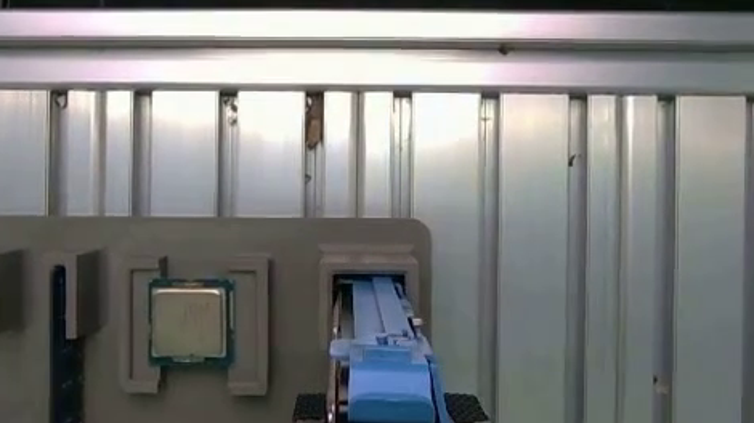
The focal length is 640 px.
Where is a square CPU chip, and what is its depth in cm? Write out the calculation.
Location: (191, 310)
Edge pixels: (149, 322), (231, 322)
Size in pixels = 231 - 149 = 82 px
Physical size ≈ 3.5 cm
Distance = focal length * physical size / size in pixels = 640 * 3.5 / 82 = 27.3 cm
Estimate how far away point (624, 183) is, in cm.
28.9
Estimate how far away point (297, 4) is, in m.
1.14
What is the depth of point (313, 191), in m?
0.29
